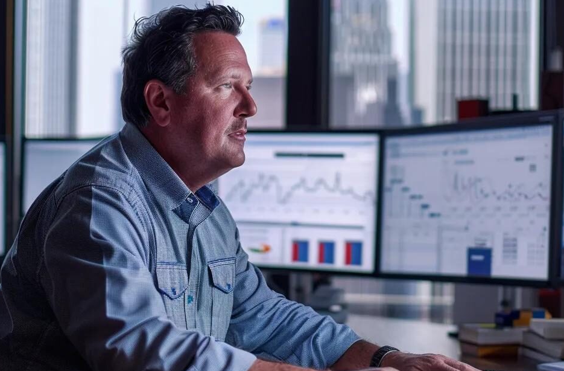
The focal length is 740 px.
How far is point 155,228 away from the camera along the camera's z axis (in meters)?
1.27

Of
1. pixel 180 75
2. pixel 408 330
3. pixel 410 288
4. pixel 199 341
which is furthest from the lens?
pixel 410 288

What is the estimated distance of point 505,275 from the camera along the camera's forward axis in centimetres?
183

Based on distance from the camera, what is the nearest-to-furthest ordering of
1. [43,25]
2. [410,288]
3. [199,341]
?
[199,341] → [410,288] → [43,25]

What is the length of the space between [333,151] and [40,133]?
5.91 ft

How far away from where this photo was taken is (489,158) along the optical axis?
1863mm

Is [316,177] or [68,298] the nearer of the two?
[68,298]

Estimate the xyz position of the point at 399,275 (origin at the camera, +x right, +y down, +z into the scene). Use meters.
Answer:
(0.33, 0.25, 2.06)

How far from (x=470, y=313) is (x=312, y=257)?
1.58ft

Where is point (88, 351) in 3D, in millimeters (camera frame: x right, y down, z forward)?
(-267, 230, 1026)

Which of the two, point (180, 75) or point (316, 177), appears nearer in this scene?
point (180, 75)

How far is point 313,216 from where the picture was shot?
2.20m

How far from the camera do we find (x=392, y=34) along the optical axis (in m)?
3.01

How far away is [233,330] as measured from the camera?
1513 millimetres

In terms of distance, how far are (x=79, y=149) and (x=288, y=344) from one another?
153 centimetres

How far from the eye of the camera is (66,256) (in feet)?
3.54

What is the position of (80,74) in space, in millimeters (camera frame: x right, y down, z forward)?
(-972, -534, 3596)

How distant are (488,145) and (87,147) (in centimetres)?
149

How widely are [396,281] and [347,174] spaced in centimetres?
53

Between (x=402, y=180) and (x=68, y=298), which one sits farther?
(x=402, y=180)

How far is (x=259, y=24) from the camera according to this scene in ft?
9.69

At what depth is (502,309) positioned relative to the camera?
2042 millimetres

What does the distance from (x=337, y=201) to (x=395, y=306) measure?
0.48 m
